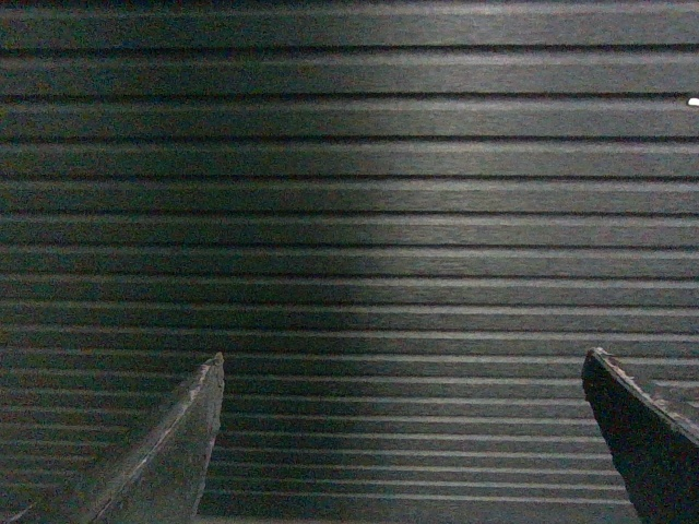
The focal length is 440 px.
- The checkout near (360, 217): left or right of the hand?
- Left.
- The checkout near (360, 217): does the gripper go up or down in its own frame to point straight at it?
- Down.
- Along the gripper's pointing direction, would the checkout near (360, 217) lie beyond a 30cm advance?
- No.
